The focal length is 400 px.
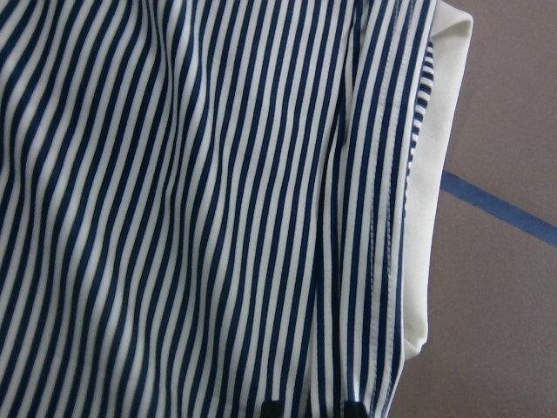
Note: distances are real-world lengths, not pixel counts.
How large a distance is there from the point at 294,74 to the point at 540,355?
18.4 cm

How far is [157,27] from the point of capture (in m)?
0.167

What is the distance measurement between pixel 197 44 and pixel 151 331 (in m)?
0.118

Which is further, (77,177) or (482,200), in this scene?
(482,200)

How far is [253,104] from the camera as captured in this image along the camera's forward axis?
0.174 meters

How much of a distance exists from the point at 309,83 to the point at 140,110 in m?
0.074

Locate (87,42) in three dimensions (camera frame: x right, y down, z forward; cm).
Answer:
(-7.8, -6.8, 16.4)

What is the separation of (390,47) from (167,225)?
0.125 meters

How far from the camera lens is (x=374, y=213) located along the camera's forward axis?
0.167m

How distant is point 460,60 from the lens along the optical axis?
0.196 metres

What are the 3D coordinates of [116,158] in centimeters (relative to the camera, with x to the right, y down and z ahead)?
(-6.6, -2.0, 16.4)

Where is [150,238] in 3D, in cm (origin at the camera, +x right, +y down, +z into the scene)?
(-5.2, 1.2, 16.3)

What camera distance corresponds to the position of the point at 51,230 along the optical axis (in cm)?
15.2

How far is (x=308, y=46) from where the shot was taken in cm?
18.3

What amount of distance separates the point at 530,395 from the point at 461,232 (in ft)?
0.284

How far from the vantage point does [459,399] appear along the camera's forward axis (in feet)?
0.618

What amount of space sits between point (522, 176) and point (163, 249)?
185mm

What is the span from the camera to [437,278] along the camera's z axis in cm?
19.3

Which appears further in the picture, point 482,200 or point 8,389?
point 482,200

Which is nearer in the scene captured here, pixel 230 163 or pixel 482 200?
pixel 230 163

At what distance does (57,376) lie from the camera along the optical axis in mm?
150
